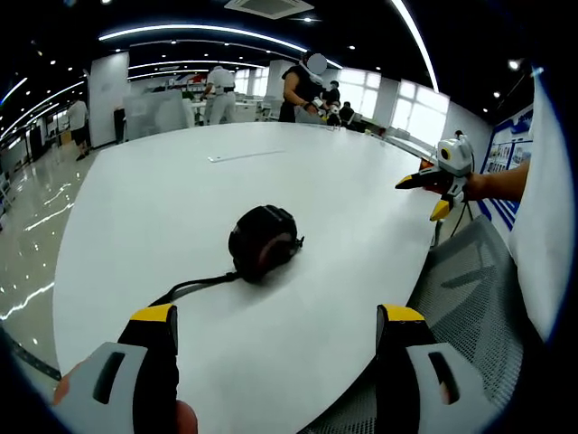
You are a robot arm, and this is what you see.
In this image, the depth of the tape measure @ (x=262, y=240) is roughly 0.20 meters.
Seen from the camera, point (x=389, y=117) lies at a depth of 4.58 meters.
The range from the camera to point (x=265, y=72) is 5.42 meters.
The camera's distance to point (x=173, y=99) comes out to 0.92 meters.
The depth of point (x=345, y=97) is 5.28 meters.
Of the two, point (x=318, y=139) and point (x=212, y=104), the one nearest the camera is point (x=318, y=139).
Along the camera's viewing axis, point (x=311, y=228) is 0.35 meters out.
Taking depth into account, point (x=212, y=104) and the tape measure @ (x=262, y=240) are 2.80 meters apart.
